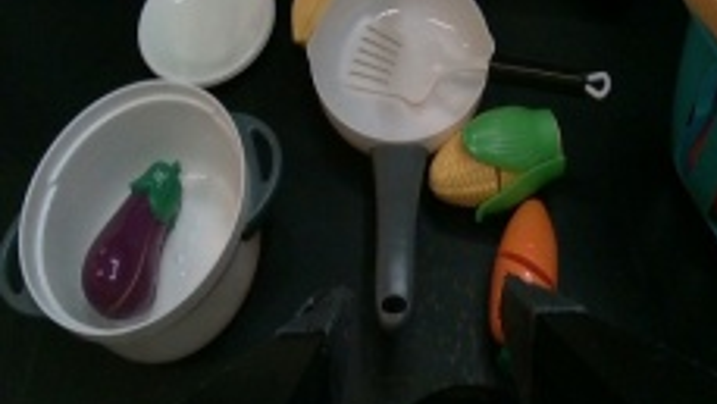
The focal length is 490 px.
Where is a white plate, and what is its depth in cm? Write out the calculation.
Location: (205, 14)
Opposite edges: (139, 20), (273, 20)
Size in pixels = 273 - 139 = 134 px
True size: about 10.4 cm
Distance = focal length * true size / size in pixels = 490 * 10.4 / 134 = 38.0 cm
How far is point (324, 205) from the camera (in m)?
0.317
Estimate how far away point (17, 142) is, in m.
0.338
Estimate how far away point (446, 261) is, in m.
0.299
